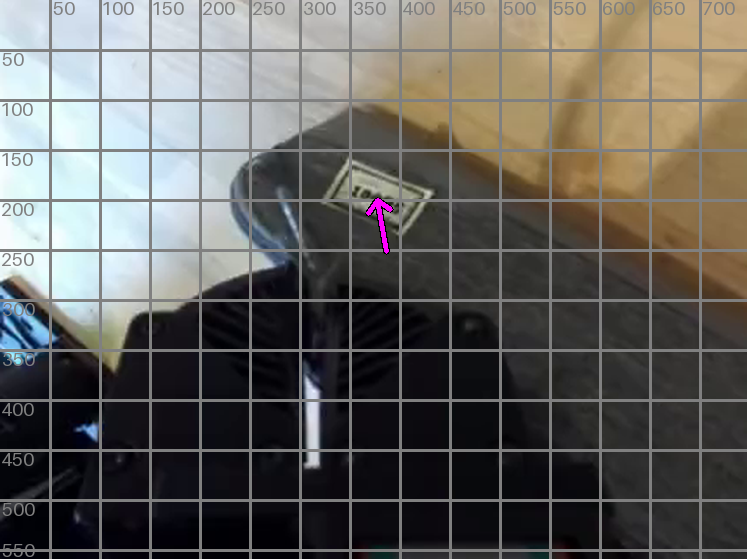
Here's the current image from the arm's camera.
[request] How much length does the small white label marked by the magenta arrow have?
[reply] 34 mm
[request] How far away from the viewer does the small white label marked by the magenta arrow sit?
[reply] 230 mm
